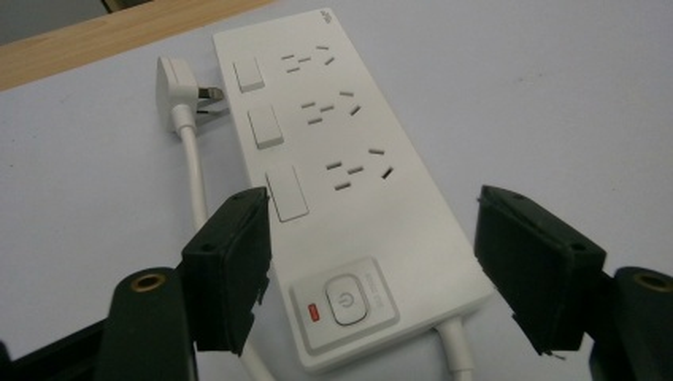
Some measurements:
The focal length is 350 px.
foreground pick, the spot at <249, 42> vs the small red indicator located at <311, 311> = The small red indicator located at <311, 311>
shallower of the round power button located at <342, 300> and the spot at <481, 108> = The round power button located at <342, 300>
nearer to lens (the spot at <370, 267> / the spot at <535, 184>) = The spot at <370, 267>
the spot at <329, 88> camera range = 8.0 inches
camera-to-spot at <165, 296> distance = 2.5 inches
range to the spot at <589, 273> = 2.7 inches
